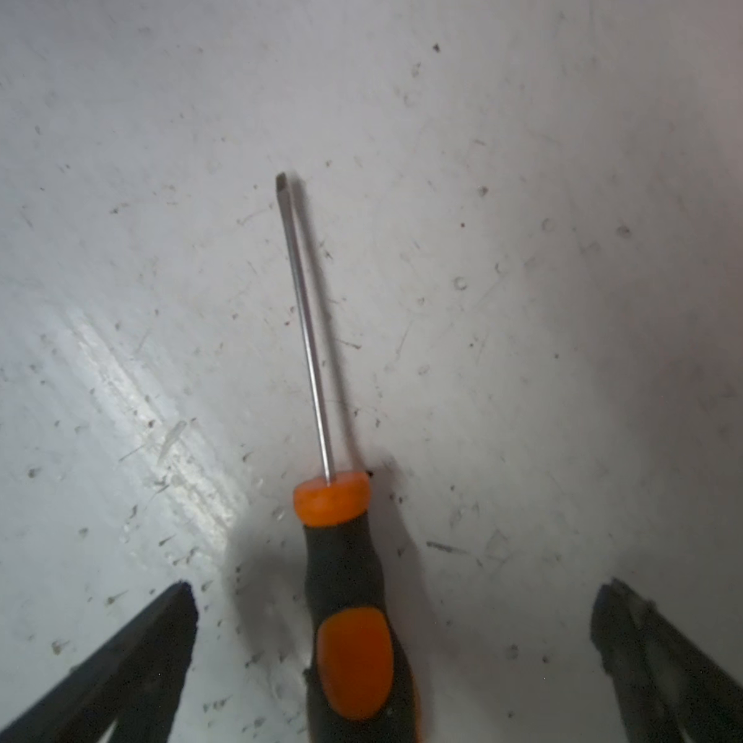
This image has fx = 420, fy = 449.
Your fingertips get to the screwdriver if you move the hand 0.7 cm left, 1.3 cm down and 1.1 cm back.
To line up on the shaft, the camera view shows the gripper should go up.
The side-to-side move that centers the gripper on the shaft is 2.8 cm left.
